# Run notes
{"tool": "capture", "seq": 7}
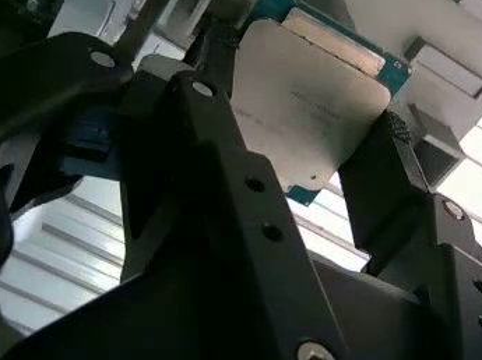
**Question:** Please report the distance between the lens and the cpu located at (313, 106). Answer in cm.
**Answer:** Depth: 14.6 cm.

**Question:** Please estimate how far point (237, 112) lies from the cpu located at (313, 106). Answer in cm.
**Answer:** That's roughly 2.1 cm.

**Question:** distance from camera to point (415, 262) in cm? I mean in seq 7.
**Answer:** I'd say 10.9 cm.

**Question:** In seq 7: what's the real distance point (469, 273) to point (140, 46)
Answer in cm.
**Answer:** approx 29.1 cm

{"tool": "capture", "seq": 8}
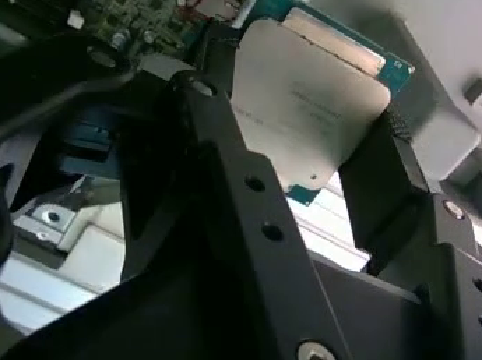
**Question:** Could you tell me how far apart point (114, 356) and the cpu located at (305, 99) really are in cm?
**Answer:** Estimated: 9.4 cm.

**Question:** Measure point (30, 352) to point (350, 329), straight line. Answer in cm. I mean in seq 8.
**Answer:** Looks like 4.3 cm.

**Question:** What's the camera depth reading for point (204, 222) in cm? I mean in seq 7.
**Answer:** Around 8.7 cm.

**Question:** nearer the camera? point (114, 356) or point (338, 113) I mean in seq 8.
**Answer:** It's point (114, 356).

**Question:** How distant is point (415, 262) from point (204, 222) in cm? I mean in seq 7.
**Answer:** Looks like 4.6 cm.

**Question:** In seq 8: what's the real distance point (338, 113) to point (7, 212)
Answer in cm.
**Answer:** Roughly 9.6 cm.

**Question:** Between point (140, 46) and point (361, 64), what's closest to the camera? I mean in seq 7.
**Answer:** Point (361, 64), by the look of it.

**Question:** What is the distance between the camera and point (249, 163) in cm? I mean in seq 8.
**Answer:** Point (249, 163) sits about 9.3 cm away.

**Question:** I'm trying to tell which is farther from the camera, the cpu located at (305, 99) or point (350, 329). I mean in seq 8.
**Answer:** The cpu located at (305, 99), it's more distant.

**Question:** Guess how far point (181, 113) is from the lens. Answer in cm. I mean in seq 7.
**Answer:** The depth is 10.2 cm.

